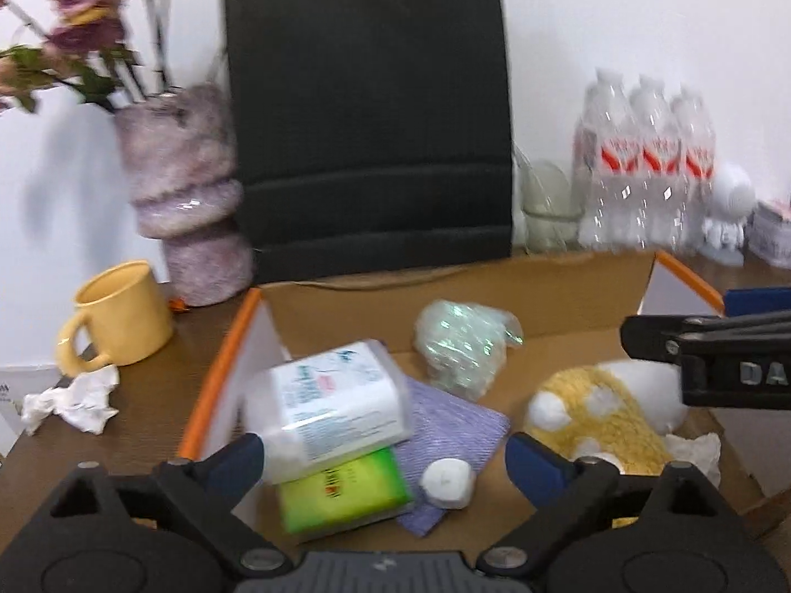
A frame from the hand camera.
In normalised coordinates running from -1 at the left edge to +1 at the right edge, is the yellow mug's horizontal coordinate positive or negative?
Negative
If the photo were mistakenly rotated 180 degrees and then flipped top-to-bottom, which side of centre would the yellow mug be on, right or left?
Right
